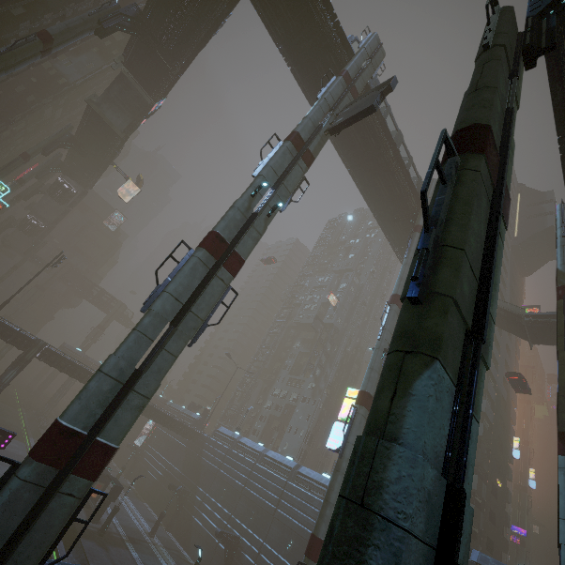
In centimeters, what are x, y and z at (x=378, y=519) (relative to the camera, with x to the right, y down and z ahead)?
(88, 218, 270)

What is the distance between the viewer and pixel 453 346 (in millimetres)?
3950

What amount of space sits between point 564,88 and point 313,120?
12131 mm

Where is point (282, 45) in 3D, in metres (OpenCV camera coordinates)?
(-0.02, -21.07, 27.29)

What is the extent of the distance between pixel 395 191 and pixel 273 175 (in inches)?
842

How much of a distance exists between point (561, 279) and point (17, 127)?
247 ft

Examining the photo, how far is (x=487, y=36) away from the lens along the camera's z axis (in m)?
8.57

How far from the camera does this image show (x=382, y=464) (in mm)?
2993

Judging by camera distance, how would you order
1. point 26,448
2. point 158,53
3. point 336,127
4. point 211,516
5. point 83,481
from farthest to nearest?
1. point 26,448
2. point 211,516
3. point 158,53
4. point 336,127
5. point 83,481

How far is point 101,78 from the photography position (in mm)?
60219

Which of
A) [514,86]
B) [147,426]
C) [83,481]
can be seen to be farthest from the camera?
[147,426]

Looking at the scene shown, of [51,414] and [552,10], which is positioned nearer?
[552,10]

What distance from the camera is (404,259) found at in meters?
28.1

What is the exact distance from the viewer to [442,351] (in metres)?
3.67

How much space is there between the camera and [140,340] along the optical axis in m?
11.2

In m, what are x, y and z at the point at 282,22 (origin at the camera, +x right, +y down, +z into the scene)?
(-0.02, -21.84, 25.87)

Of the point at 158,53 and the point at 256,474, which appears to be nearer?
the point at 158,53

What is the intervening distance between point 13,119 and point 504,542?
8888 centimetres

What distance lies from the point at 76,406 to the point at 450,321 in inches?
438

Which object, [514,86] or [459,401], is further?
[514,86]

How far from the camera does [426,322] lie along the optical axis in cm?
387

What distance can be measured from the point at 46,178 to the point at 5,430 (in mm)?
56756

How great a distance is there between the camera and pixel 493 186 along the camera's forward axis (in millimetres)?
6020
